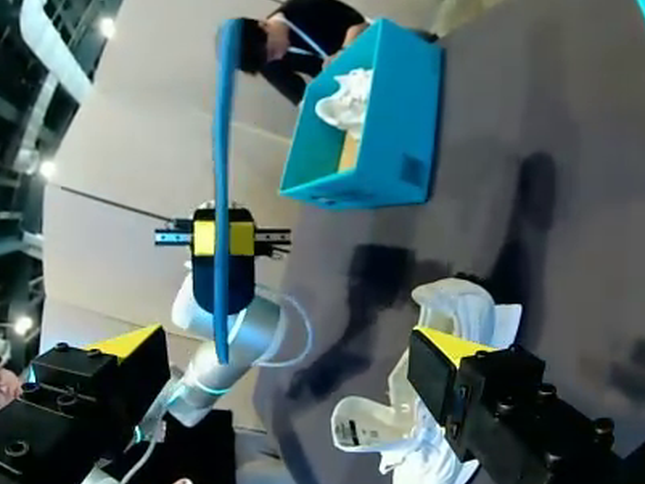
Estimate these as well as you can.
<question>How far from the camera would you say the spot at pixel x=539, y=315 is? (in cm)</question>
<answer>30.4 centimeters</answer>
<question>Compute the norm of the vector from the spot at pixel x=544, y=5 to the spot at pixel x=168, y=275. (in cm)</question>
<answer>191.9 centimeters</answer>
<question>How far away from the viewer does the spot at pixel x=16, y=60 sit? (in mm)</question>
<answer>2941 millimeters</answer>
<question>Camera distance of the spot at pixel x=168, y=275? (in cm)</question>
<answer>173.6 centimeters</answer>
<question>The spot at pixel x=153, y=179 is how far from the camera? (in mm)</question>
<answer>1579 millimeters</answer>
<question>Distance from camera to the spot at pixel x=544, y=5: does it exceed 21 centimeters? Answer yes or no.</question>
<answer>Yes</answer>
